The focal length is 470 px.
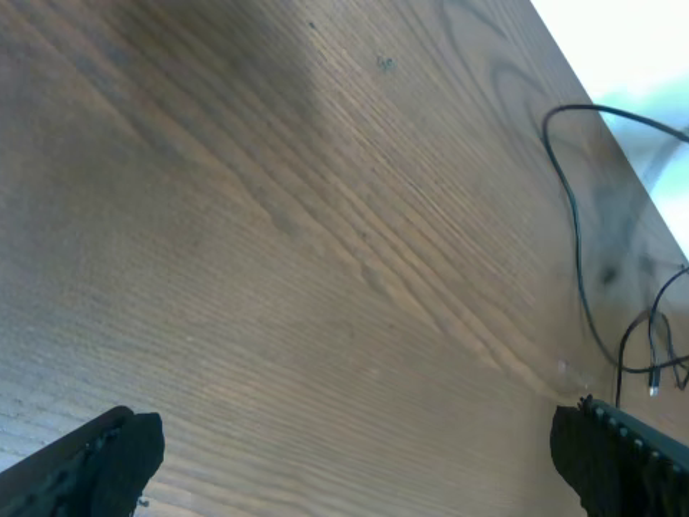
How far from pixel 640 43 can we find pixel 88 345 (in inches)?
21.92

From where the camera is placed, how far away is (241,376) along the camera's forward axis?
0.285 meters

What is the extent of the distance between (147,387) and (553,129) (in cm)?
46.7

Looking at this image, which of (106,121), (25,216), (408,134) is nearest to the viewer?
(25,216)

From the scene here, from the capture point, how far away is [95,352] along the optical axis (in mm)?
236

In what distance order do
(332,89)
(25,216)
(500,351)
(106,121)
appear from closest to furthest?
(25,216) → (106,121) → (332,89) → (500,351)

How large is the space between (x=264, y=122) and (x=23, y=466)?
0.818 feet

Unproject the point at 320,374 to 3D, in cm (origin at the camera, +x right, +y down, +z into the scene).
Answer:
(-1.6, 7.9, 32.0)

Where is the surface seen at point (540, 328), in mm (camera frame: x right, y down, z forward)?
(210, 74, 493)

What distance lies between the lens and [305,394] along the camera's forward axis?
0.313 m

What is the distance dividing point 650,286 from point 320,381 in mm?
604

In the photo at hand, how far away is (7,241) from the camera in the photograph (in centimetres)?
21.3

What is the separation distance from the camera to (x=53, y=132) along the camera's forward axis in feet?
0.733

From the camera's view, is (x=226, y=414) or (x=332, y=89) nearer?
(x=226, y=414)

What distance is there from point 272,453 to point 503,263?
0.908 feet

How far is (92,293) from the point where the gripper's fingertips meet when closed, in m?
0.189

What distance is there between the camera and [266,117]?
0.292 metres

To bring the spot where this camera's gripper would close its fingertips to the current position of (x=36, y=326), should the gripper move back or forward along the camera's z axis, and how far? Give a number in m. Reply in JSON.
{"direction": "forward", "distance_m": 0.125}

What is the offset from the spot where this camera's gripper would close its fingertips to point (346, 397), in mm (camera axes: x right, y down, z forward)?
(1, 65, 239)

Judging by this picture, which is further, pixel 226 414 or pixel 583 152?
pixel 583 152

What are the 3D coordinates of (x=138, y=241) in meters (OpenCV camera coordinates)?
(-0.108, -0.009, 0.247)

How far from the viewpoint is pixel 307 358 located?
0.313 meters

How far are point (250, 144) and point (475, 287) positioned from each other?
244 mm

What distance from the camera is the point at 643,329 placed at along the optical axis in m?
0.671

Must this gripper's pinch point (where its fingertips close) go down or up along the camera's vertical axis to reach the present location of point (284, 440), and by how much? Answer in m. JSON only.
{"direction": "down", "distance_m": 0.084}

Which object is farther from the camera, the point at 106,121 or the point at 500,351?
the point at 500,351

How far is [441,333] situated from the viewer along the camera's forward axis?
0.395m
